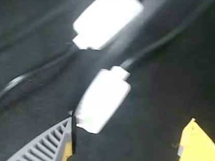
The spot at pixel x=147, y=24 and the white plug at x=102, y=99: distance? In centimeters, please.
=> 7.6 cm
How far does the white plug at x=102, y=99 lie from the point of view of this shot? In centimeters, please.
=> 18.2 cm
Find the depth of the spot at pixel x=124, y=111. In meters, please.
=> 0.203 m
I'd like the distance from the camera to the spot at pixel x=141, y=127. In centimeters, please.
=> 20.3 cm
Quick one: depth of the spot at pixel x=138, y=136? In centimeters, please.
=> 20.3 cm
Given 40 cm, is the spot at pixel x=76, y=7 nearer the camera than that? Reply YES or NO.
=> YES
